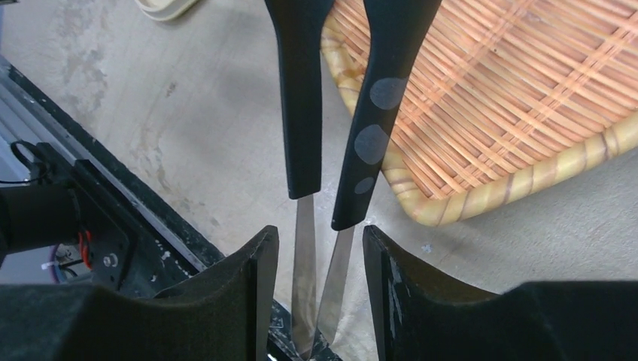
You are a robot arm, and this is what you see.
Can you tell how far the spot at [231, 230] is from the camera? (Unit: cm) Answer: 25.0 centimeters
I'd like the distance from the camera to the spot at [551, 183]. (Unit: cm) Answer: 12.1 centimeters
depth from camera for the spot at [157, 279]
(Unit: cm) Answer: 29.7 centimeters
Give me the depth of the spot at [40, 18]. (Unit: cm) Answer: 36.7 centimeters
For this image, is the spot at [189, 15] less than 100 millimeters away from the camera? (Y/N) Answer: N
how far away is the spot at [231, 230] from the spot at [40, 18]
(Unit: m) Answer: 0.356 meters
